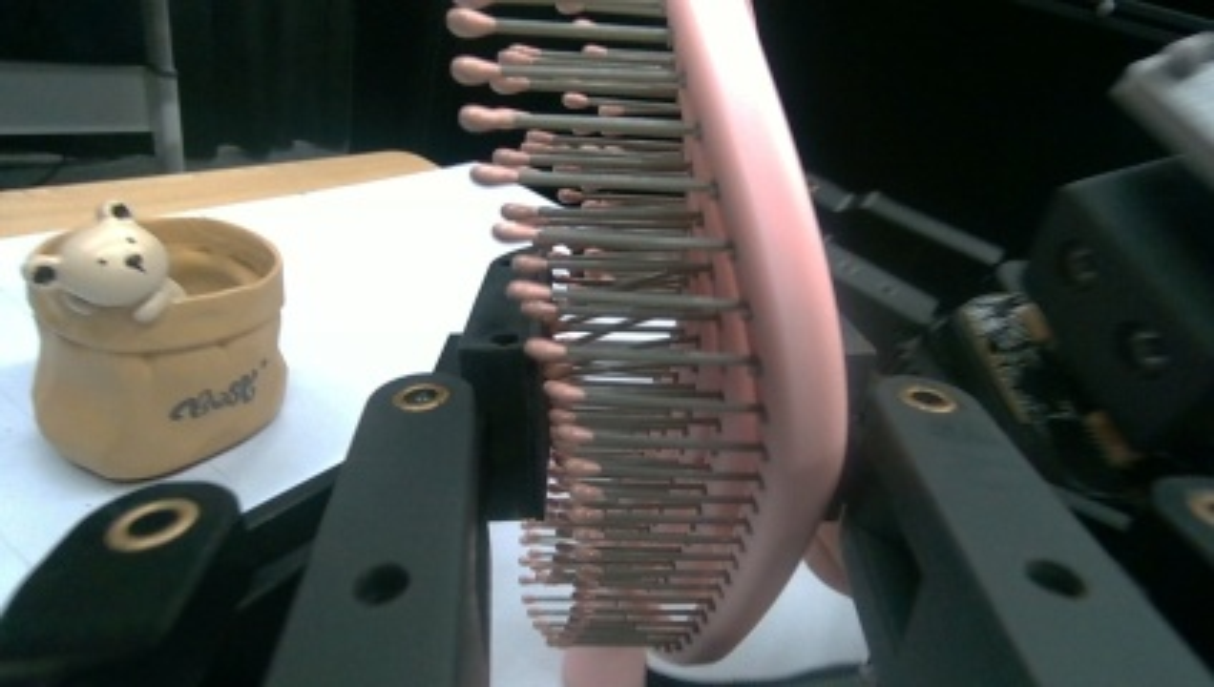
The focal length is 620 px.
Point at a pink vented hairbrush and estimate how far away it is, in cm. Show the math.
Pixel: (722, 416)
Endpoints: (529, 343), (832, 300)
Apparent span = √((832 − 529)² + (343 − 300)²) = 306 px
Real span ≈ 3.9 cm
Depth = focal length × real span ÷ apparent span = 620 × 3.9 ÷ 306 = 7.9 cm
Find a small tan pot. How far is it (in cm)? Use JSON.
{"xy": [161, 390], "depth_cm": 22.0}
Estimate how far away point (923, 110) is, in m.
0.99
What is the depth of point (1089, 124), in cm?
90.6
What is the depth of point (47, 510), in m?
0.22
